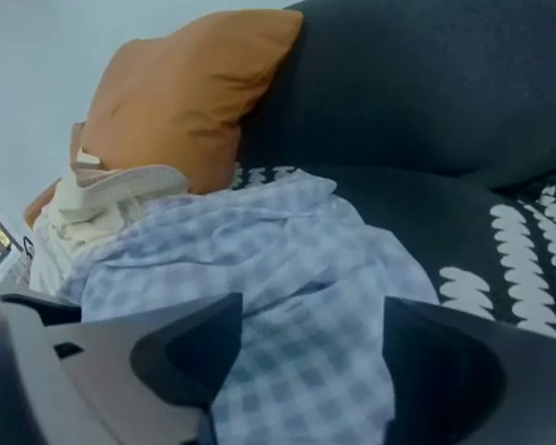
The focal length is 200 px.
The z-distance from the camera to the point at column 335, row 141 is 0.25 m.
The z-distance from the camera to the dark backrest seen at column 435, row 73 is 0.14 m.
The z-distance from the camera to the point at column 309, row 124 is 0.26 m.
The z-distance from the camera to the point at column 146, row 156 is 0.23 m.
